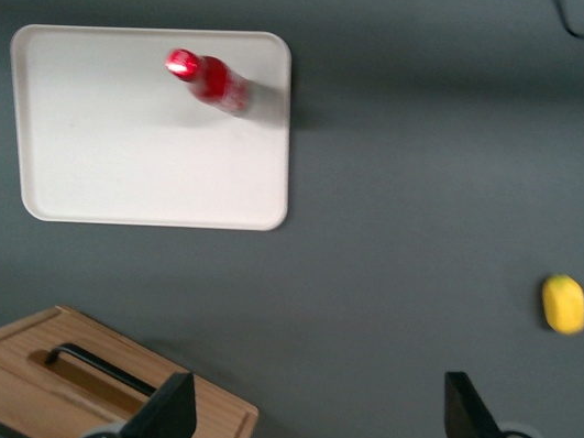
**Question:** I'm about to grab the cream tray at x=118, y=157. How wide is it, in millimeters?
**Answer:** ~267 millimeters

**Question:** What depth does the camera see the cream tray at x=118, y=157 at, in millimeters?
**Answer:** ~594 millimeters

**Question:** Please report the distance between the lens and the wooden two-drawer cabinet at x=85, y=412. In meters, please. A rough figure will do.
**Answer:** ~0.46 meters

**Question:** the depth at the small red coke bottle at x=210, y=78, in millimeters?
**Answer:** ~436 millimeters

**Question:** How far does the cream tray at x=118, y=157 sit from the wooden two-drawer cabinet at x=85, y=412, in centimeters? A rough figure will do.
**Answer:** ~33 centimeters

